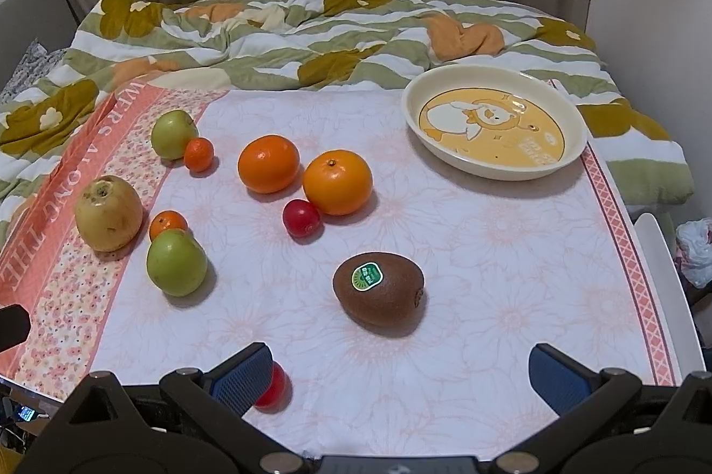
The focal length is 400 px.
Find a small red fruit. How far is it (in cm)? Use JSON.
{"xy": [300, 217], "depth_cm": 31.9}
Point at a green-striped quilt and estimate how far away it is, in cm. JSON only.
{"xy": [309, 33], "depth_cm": 96.3}
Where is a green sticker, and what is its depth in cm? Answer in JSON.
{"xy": [366, 276], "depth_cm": 26.6}
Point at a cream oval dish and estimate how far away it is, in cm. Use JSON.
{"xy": [495, 123], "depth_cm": 42.6}
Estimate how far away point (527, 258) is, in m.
0.33
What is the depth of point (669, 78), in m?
0.80
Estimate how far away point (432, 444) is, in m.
0.24
